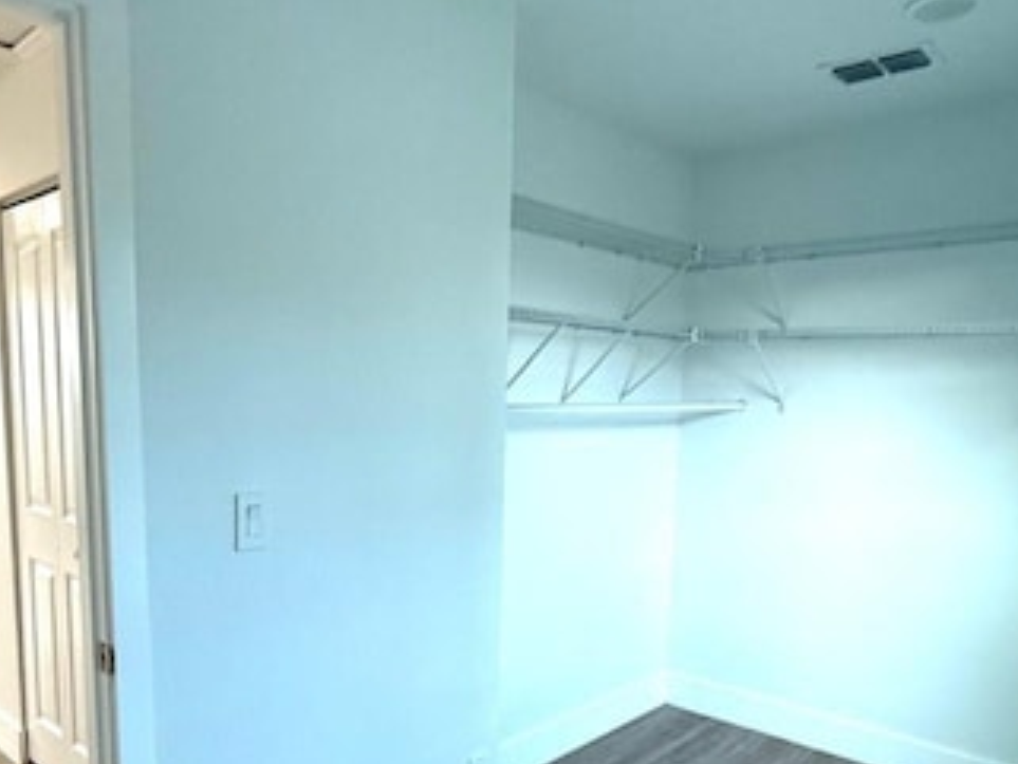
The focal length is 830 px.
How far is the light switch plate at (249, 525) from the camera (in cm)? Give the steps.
Opposite edges: (248, 490), (249, 551)
Real size ≈ 13.6 cm
Size in pixels = √((249 - 248)² + (551 - 490)²) = 61 px
Depth = focal length · real size / size in pixels = 830 · 13.6 / 61 = 185.0 cm
